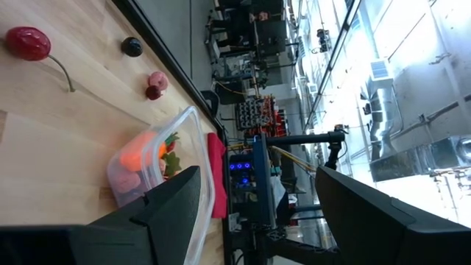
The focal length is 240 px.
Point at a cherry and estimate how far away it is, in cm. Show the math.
Position in the image: (27, 43)
Opposite edges: (27, 26), (27, 60)
Size in pixels = 60 - 26 = 34 px
Physical size ≈ 2.4 cm
Distance = focal length × physical size / size in pixels = 240 × 2.4 / 34 = 16.9 cm
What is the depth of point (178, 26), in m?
2.925
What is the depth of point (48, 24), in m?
0.205
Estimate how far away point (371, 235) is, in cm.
6.9
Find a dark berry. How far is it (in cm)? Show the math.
Position in the image: (132, 46)
Opposite edges: (121, 47), (142, 47)
Size in pixels = 142 - 121 = 21 px
Physical size ≈ 2.6 cm
Distance = focal length × physical size / size in pixels = 240 × 2.6 / 21 = 29.7 cm
